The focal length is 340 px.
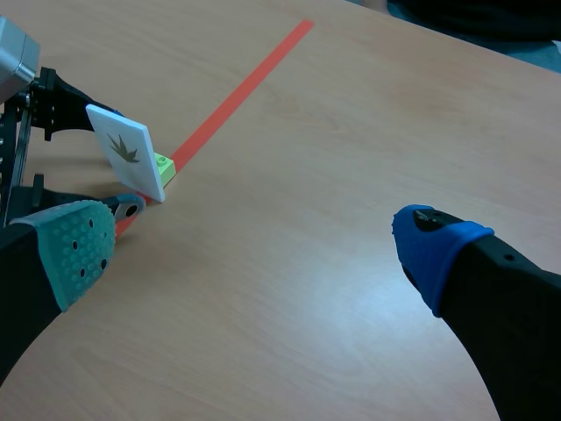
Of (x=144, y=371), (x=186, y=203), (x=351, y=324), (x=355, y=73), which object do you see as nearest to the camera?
(x=144, y=371)

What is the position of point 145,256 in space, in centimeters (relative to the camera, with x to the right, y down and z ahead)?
(-12.7, 4.3, 31.1)

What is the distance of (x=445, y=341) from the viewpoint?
0.290 m

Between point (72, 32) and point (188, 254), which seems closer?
point (188, 254)

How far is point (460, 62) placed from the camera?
488 mm

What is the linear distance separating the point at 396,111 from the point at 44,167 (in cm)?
40.6

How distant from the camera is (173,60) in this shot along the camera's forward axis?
0.451 meters

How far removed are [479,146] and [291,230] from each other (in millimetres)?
258

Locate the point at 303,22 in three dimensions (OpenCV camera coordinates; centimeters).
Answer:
(2.7, -28.2, 51.4)

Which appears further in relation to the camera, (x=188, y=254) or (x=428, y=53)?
(x=428, y=53)

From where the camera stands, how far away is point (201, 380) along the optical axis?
26.4 centimetres

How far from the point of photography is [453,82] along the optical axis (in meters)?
0.465

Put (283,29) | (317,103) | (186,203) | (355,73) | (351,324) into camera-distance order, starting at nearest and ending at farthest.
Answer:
(351,324) < (186,203) < (317,103) < (355,73) < (283,29)

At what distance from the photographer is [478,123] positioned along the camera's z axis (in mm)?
428

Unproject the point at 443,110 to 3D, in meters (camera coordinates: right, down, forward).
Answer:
(0.201, -0.127, 0.436)

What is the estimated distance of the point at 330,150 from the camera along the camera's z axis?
1.278ft

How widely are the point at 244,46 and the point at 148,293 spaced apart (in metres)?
0.354

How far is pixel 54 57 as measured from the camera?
0.440 meters

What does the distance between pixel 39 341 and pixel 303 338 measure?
21.1 cm

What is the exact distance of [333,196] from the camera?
1.176 ft

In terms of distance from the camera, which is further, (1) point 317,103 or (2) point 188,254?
(1) point 317,103

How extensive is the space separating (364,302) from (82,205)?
0.256 meters

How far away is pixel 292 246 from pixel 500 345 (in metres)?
0.255
